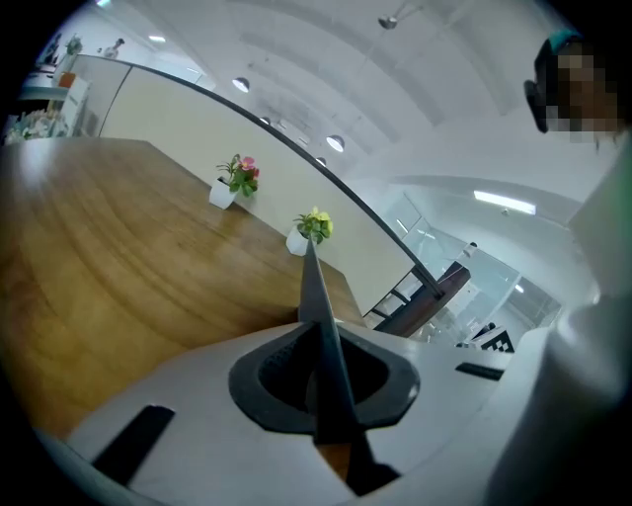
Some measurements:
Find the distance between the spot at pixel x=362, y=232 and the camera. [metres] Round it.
0.56
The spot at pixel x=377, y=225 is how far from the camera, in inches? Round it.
22
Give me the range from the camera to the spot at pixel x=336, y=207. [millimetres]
510
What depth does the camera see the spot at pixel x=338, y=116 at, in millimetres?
3343
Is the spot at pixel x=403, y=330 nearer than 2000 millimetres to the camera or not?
yes
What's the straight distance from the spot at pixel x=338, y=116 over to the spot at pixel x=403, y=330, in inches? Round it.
196
